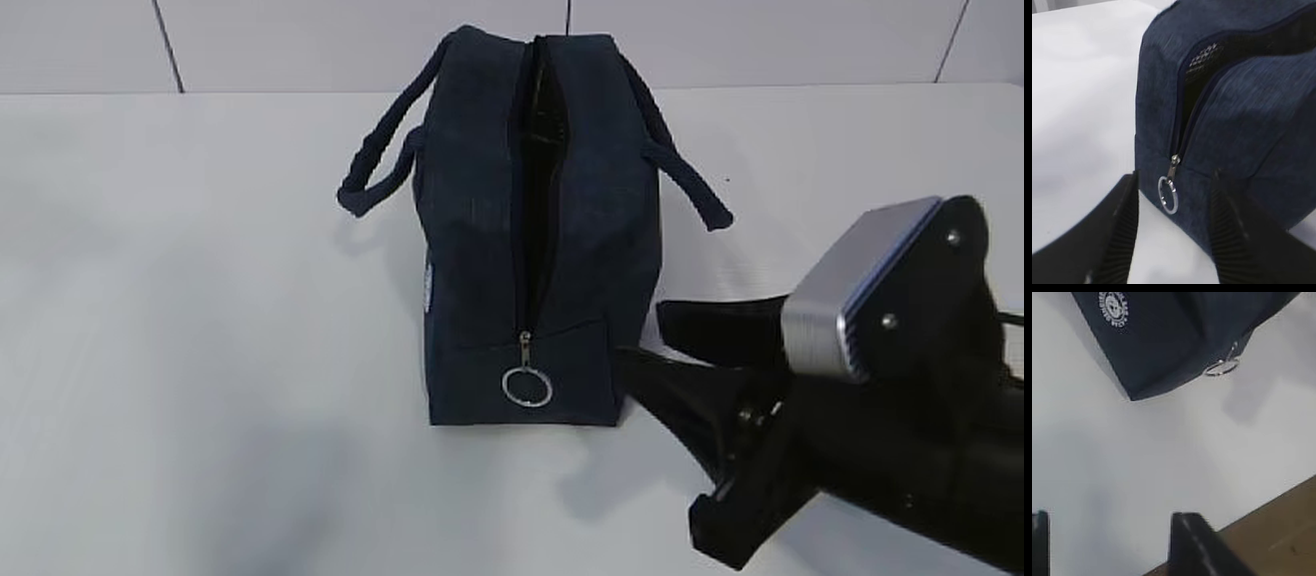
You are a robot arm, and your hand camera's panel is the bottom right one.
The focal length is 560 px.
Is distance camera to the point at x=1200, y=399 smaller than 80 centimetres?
yes

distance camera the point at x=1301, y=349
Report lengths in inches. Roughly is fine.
22 inches

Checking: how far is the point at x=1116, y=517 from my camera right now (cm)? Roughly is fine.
46 centimetres

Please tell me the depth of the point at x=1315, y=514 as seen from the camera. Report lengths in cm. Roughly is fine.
135 centimetres

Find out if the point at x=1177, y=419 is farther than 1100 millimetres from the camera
no

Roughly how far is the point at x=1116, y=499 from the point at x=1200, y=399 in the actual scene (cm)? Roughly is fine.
12 centimetres

